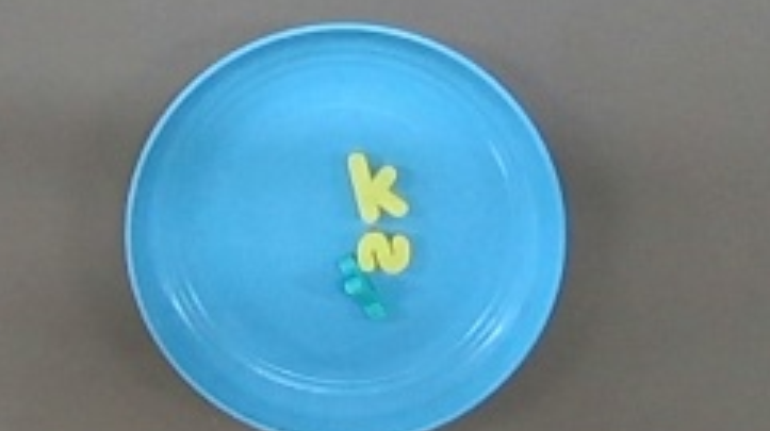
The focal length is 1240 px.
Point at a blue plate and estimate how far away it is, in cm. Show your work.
Location: (337, 324)
Edges: (126, 234), (563, 234)
Size in pixels = 563 − 126 = 437 px
Physical size ≈ 19.6 cm
Distance = focal length × physical size ÷ size in pixels = 1240 × 19.6 ÷ 437 = 55.6 cm
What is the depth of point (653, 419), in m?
0.593
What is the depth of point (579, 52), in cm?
55.9
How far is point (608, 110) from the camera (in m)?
0.564
